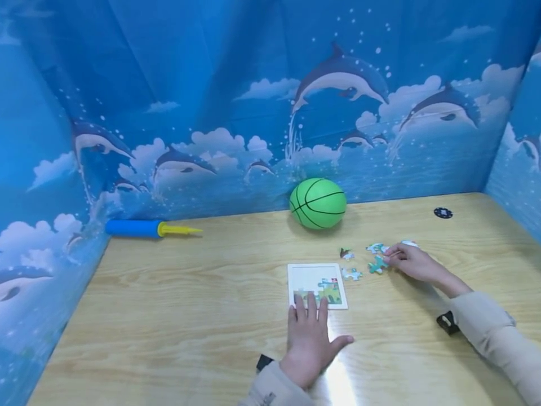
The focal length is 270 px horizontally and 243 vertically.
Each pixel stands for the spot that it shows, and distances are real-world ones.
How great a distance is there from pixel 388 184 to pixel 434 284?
12.41 inches

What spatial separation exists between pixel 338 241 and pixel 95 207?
1.934ft

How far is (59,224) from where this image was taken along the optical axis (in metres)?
0.521

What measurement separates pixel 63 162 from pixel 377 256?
0.668 meters

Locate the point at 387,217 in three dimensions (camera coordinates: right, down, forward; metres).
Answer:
(0.287, 0.040, 0.685)

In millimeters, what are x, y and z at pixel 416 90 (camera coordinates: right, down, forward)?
(296, -254, 571)

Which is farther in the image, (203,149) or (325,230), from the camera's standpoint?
(325,230)

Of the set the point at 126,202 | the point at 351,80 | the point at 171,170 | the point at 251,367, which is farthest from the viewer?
the point at 126,202

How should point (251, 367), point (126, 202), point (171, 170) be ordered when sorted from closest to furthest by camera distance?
point (251, 367)
point (171, 170)
point (126, 202)

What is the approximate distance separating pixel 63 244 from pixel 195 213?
1.026ft

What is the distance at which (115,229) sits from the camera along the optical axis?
0.713 meters

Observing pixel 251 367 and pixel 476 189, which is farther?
pixel 476 189

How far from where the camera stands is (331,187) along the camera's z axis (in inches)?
24.34

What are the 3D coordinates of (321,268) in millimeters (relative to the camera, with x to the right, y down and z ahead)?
(109, 156, 585)

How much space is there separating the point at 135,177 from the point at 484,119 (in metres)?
0.812

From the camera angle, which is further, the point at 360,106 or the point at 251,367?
the point at 360,106

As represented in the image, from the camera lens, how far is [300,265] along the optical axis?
0.596 meters

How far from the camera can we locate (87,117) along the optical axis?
0.563 meters

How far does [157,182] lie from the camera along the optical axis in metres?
0.647

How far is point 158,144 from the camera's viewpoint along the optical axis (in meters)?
0.595

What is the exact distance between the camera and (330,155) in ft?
2.126

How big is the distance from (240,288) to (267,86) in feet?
1.524

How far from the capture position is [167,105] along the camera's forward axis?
1.793ft
